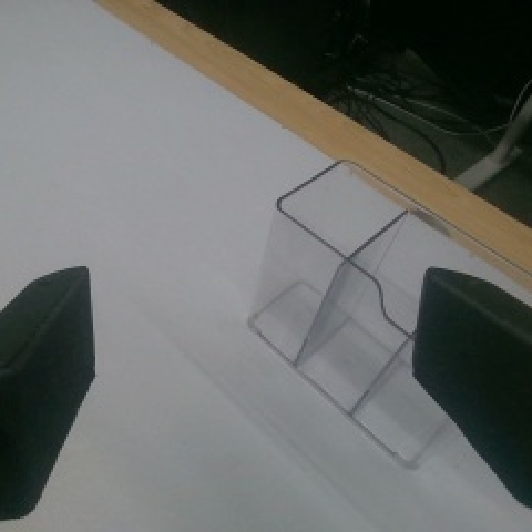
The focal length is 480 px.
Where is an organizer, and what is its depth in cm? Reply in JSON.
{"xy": [360, 282], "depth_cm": 21.3}
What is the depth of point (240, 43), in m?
1.527
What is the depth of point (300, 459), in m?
0.254
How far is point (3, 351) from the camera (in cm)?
6.5
